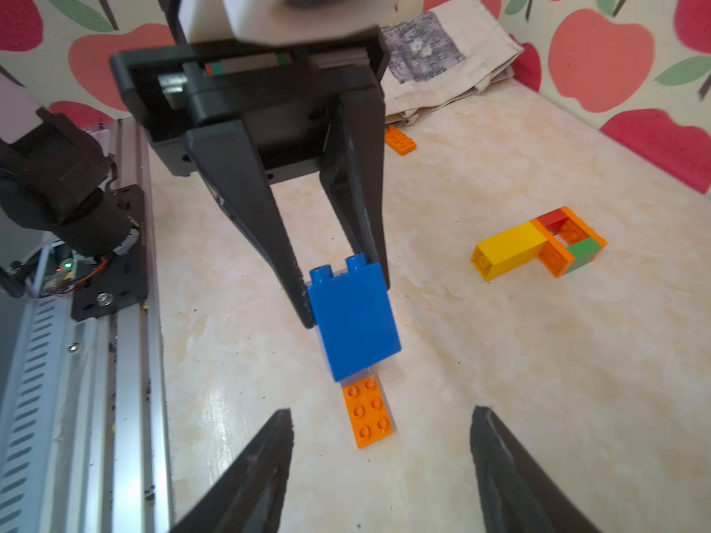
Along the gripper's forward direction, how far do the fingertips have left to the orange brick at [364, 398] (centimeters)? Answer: About 12.7 centimeters along the axis.
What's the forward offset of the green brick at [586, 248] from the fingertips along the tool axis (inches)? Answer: Close to 9.8 inches.
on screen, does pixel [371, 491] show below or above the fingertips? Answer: Pixel [371, 491] appears below the fingertips in the picture.
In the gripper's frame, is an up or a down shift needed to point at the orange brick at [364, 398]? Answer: Move the gripper down.
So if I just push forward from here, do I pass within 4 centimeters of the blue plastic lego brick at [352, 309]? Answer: Yes.
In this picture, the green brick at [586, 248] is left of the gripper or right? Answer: For the green brick at [586, 248], it's right.
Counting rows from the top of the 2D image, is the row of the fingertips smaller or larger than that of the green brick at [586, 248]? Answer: The row number is larger for the fingertips.
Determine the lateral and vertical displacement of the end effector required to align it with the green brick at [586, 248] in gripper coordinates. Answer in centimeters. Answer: The gripper should go 23.3 centimeters right and 5.6 centimeters down.
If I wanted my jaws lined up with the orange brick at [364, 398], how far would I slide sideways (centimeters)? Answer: 1.6 centimeters left or so.
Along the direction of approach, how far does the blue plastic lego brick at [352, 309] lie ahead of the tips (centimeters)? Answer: Approx. 3.8 centimeters.
